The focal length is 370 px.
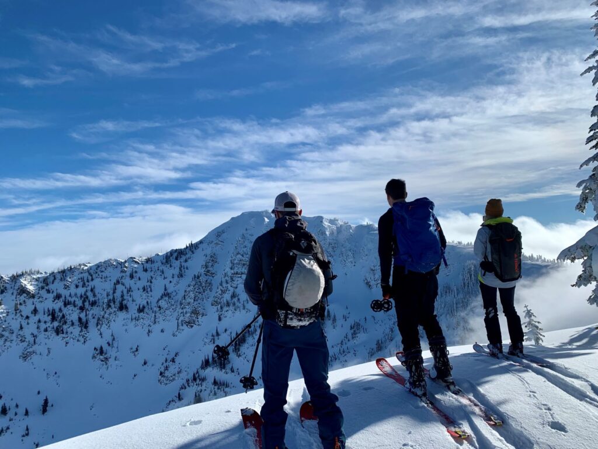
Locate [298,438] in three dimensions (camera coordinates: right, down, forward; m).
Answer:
(-0.01, 2.55, 4.41)

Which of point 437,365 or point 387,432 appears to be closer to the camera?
point 387,432

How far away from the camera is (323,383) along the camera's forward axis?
410 cm

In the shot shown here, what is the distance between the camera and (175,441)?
4.58 m

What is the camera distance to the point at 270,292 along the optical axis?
413 centimetres

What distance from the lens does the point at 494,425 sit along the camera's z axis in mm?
4363

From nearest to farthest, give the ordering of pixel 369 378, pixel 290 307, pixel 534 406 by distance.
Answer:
pixel 290 307
pixel 534 406
pixel 369 378

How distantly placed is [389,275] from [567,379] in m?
3.08

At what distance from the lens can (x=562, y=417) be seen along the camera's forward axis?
4.41 m

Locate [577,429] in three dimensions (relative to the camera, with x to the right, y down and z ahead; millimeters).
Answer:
(3137, 2302, 4152)

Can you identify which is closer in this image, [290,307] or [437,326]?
[290,307]

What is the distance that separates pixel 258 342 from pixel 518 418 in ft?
10.9

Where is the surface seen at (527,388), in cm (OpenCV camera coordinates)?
(323, 232, 522)

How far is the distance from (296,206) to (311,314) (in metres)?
1.32

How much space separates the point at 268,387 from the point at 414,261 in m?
2.60

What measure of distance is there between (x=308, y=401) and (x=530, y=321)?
57.1 ft

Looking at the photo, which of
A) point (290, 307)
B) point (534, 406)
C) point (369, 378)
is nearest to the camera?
point (290, 307)

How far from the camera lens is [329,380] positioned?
6.77 m

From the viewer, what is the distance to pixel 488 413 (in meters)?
4.60

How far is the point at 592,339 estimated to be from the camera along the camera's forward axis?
961cm

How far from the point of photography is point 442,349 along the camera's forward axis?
5.33 m

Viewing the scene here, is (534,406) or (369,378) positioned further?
(369,378)

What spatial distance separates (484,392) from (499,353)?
209cm
